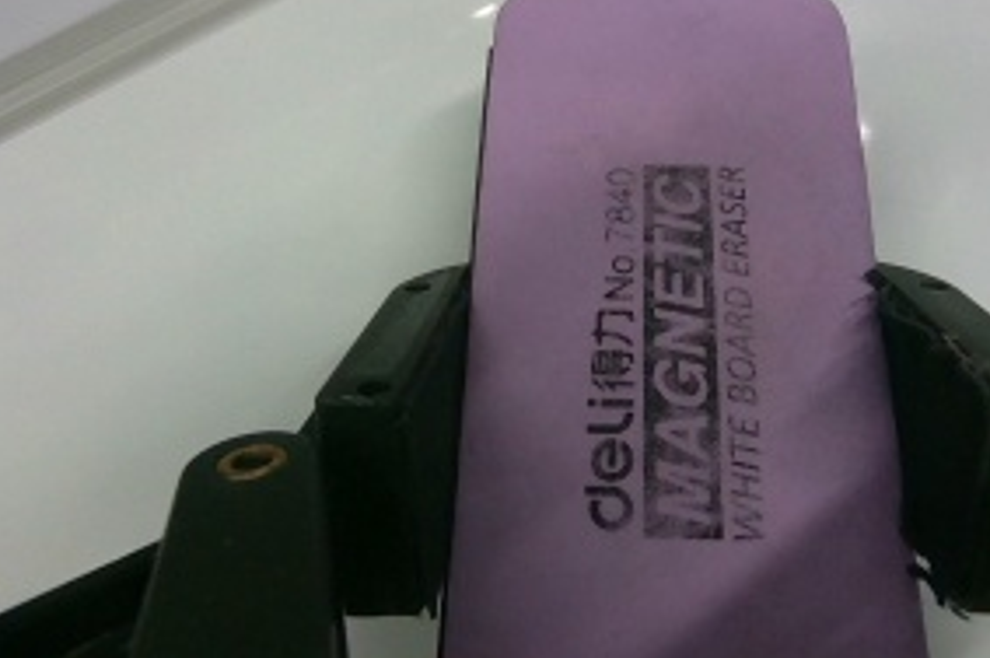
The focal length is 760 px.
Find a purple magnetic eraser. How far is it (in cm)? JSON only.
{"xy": [680, 554], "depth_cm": 7.5}
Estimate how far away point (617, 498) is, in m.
0.077
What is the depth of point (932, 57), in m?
0.138
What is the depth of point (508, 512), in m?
0.076
